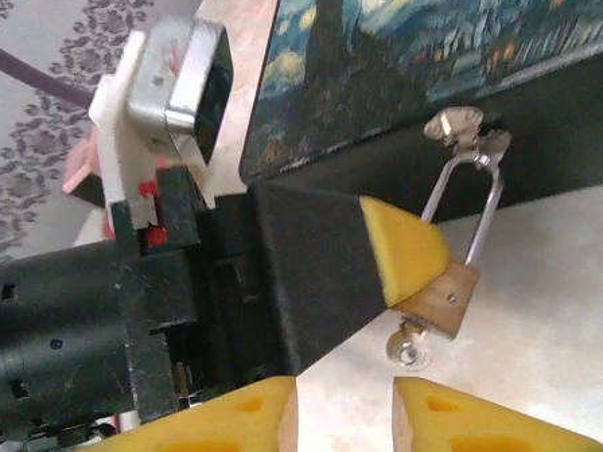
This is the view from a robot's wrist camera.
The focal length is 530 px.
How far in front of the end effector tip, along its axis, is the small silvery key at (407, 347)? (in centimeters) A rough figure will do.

7

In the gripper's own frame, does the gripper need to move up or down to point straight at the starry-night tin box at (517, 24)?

up

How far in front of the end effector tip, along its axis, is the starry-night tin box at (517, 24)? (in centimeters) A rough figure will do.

13

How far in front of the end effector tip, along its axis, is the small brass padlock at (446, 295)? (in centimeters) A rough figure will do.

8

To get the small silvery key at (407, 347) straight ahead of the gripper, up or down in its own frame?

down

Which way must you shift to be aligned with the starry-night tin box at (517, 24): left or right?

right

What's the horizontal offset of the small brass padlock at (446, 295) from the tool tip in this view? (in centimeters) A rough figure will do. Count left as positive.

-4

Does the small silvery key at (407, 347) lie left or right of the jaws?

right

